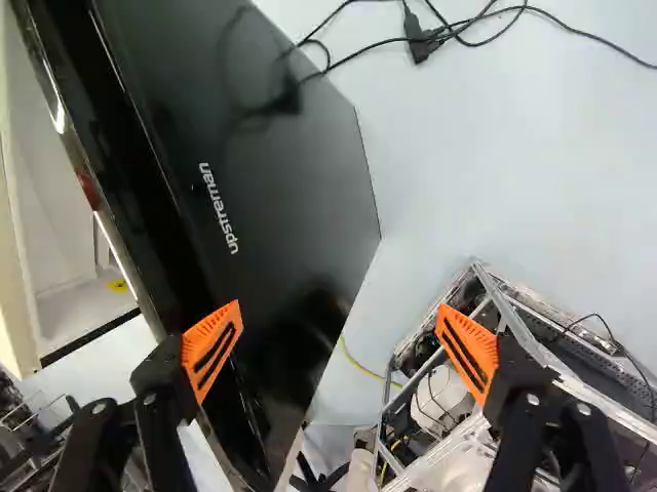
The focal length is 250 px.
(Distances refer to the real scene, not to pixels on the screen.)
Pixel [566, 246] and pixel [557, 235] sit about 5 centimeters from each other.
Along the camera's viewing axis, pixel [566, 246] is 77 centimeters out.
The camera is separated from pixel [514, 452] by 8 centimeters.
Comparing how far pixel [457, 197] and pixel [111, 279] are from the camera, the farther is pixel [457, 197].
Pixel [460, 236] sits 84 centimeters from the camera.
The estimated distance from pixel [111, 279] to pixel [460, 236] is 91 centimeters.
